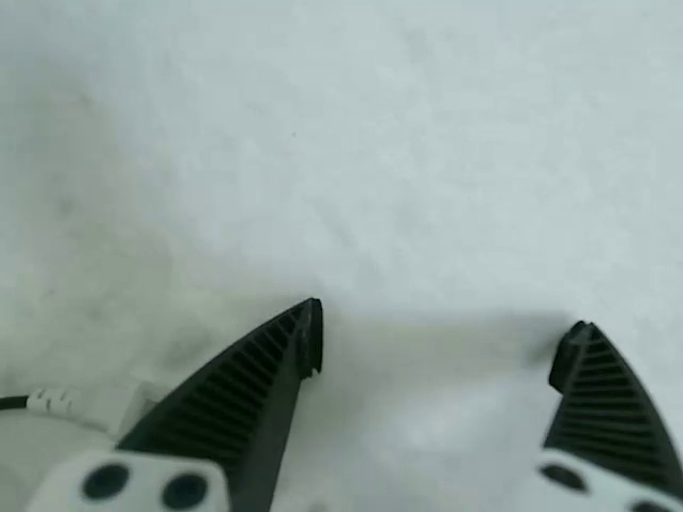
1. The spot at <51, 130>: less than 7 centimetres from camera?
no
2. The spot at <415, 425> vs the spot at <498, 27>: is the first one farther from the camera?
yes
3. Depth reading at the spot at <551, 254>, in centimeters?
12 centimetres
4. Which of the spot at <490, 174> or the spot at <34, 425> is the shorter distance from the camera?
the spot at <490, 174>
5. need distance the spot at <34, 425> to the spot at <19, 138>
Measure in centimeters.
8 centimetres
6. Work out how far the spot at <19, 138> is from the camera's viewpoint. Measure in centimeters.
13 centimetres
